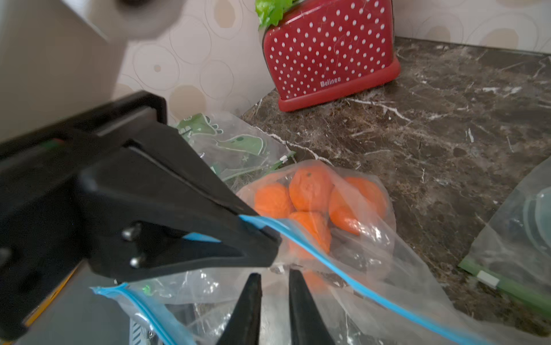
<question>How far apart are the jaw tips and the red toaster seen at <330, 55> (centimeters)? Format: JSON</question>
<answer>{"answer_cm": 40.8}</answer>
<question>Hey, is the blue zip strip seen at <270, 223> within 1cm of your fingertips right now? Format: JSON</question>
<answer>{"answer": false}</answer>
